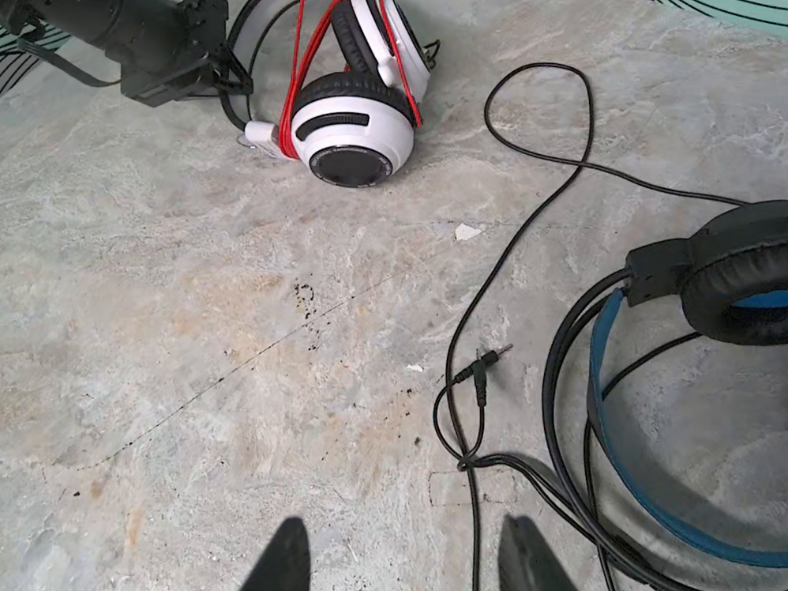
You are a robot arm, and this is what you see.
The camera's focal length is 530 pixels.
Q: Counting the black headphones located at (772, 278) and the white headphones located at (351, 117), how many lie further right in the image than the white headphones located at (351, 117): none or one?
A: One.
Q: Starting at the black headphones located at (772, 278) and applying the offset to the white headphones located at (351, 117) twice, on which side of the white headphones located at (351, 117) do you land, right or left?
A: Left.
